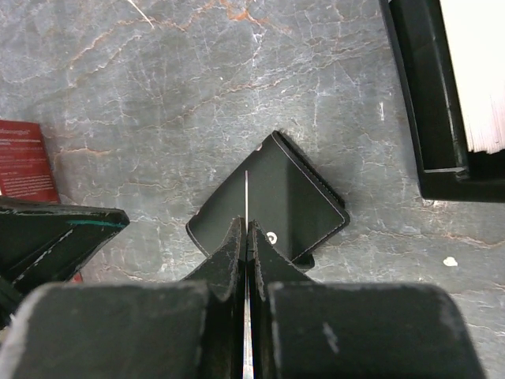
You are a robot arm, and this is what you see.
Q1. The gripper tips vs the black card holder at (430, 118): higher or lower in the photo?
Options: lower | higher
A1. lower

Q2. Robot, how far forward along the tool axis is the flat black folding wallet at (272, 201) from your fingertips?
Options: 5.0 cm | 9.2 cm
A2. 5.0 cm

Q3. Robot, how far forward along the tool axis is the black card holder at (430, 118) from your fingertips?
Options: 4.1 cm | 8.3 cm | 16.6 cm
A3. 4.1 cm

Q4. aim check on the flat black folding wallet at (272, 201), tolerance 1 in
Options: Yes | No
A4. No

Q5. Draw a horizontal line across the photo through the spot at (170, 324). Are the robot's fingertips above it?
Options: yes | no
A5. yes

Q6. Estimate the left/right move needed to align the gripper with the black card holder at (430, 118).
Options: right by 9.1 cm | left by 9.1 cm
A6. right by 9.1 cm

